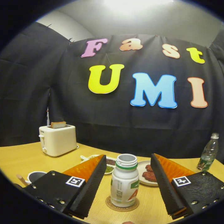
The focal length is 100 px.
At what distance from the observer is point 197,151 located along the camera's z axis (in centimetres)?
52.5

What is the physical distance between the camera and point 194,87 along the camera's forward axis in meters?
0.59

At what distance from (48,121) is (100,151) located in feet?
3.01

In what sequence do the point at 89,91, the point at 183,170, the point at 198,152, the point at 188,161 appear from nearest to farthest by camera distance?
the point at 183,170 → the point at 188,161 → the point at 198,152 → the point at 89,91

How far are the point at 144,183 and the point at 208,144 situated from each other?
27.6cm

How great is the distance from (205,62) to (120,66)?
0.85m

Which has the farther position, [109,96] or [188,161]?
[109,96]

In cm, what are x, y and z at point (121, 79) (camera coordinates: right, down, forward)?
(7.2, -30.8, 80.0)

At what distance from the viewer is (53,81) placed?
1120mm

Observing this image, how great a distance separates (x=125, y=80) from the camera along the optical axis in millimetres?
786

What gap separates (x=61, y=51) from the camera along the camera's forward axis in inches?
41.65

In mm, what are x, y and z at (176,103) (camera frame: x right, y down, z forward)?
(463, -80, 635)

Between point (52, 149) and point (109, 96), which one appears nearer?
point (52, 149)

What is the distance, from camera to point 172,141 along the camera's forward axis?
618 millimetres

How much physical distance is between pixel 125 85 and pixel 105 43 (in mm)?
715

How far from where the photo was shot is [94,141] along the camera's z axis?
84.2cm

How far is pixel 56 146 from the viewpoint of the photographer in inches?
19.63

